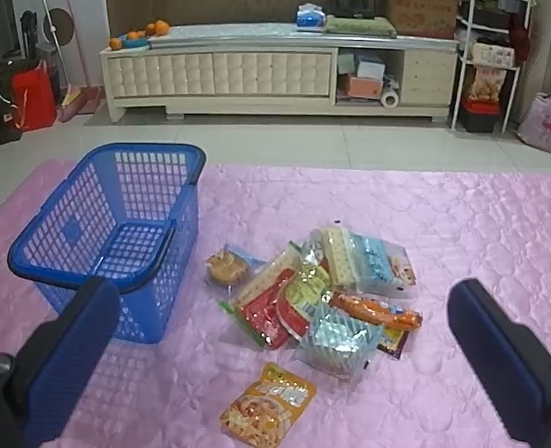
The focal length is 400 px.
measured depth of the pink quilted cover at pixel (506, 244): 0.521 m
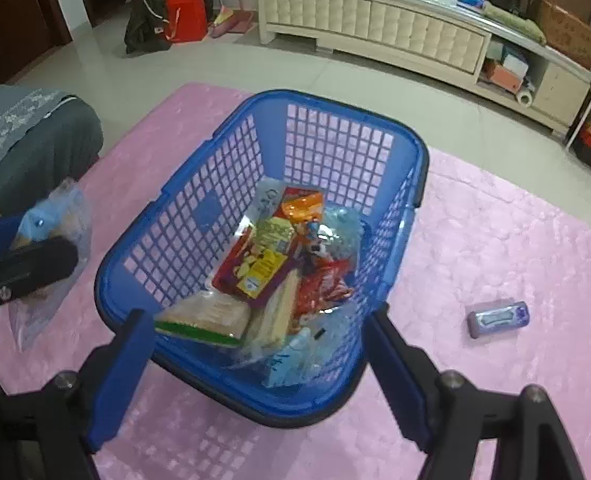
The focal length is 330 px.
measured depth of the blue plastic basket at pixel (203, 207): 0.283 m
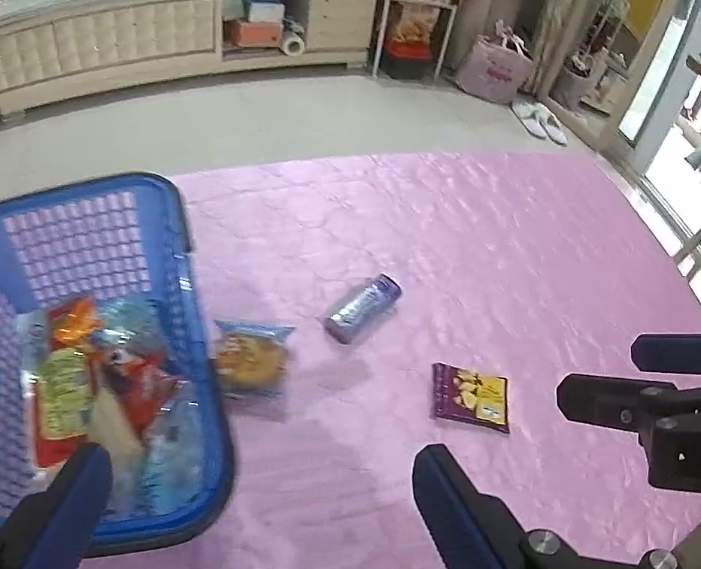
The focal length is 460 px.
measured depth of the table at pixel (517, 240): 0.540 m
